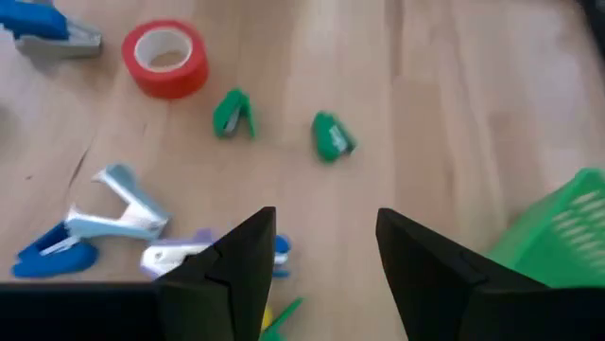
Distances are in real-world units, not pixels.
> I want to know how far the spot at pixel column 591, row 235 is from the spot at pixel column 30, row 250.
Around 381 millimetres, point to point.
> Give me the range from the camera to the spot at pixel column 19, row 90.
236 millimetres, roughly.
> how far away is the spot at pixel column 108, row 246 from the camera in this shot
Estimated at 203 millimetres.
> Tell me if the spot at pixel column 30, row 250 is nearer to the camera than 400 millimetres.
Yes
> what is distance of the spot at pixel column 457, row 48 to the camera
That's 312 millimetres.
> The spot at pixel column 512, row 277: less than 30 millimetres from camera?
No
